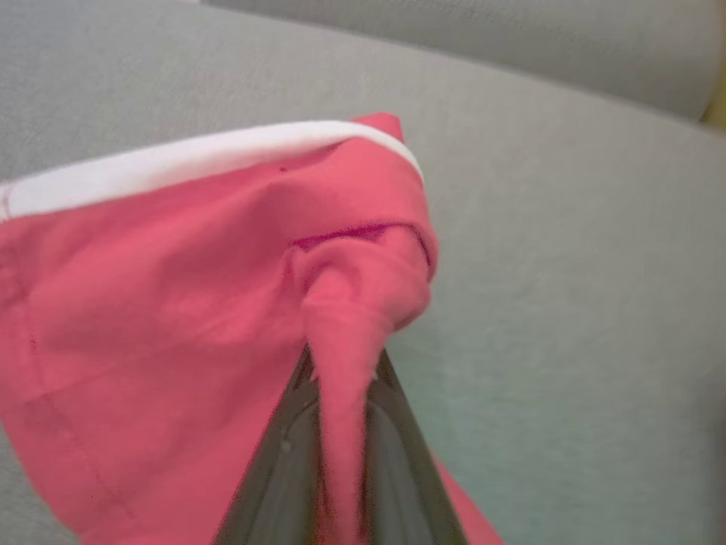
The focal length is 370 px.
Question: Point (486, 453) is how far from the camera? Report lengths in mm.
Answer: About 165 mm

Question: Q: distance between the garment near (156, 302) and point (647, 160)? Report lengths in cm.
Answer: About 31.9 cm

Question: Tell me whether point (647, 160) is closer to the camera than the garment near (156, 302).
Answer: No

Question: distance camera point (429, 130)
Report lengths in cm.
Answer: About 25.5 cm

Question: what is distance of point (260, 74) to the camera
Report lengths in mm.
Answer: About 262 mm

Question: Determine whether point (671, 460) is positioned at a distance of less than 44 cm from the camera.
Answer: Yes

